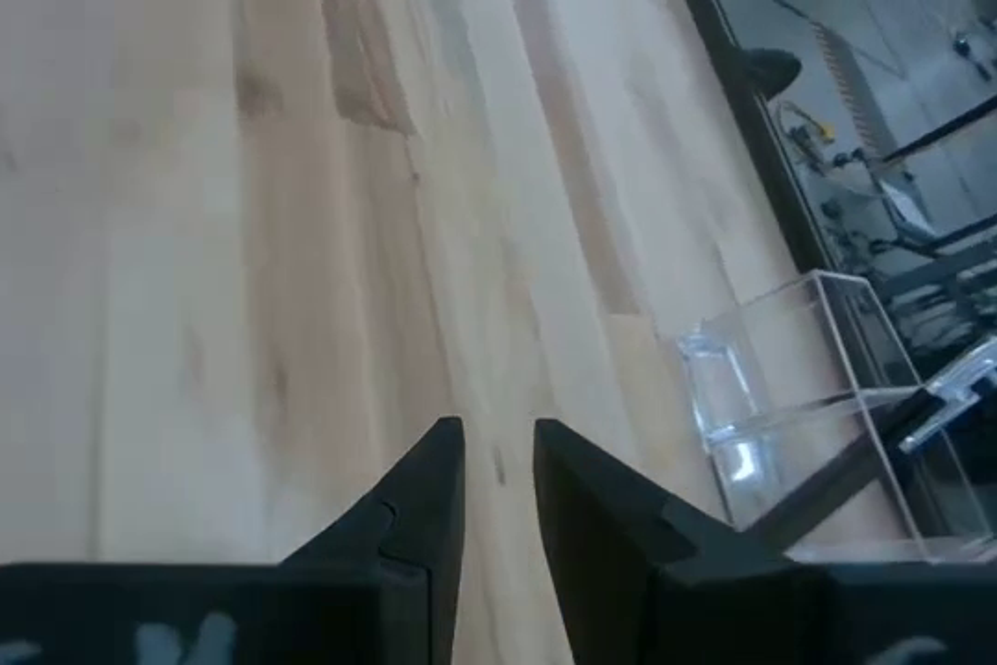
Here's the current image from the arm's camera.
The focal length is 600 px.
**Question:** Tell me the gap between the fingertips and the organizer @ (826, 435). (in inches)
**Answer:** 9.1 in

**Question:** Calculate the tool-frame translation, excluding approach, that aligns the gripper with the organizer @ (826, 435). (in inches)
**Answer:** 6.4 in right, 3.2 in down

